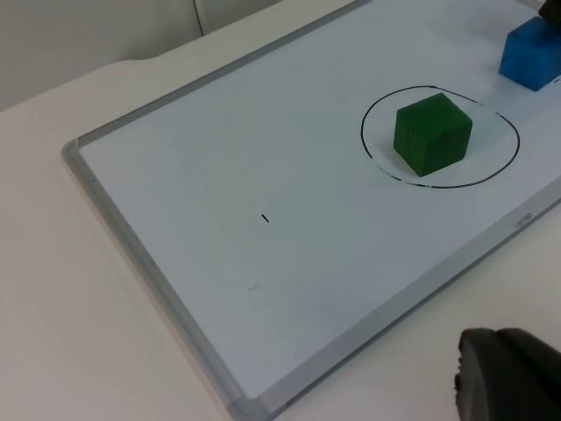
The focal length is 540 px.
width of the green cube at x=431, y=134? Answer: It's about 74 millimetres across.
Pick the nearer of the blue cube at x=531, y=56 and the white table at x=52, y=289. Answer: Looks like the white table.
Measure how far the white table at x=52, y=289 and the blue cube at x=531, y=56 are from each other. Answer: roughly 520 millimetres
